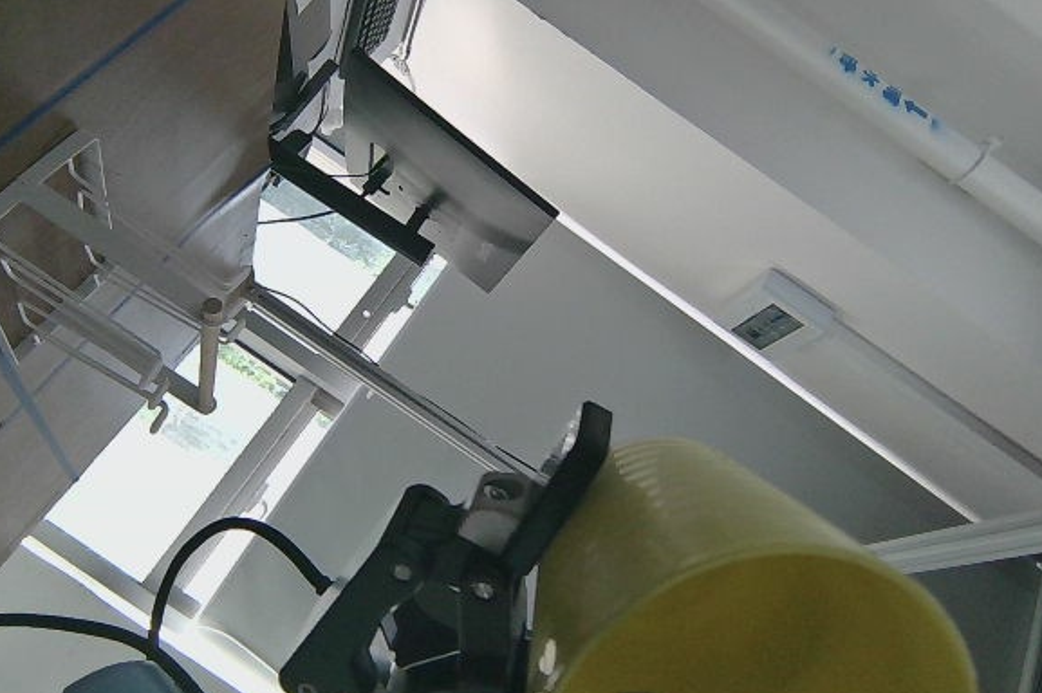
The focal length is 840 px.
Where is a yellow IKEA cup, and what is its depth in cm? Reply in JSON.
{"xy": [674, 558], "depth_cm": 17.7}
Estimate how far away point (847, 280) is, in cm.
245.2
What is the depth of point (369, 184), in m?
1.272
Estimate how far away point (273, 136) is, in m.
1.294
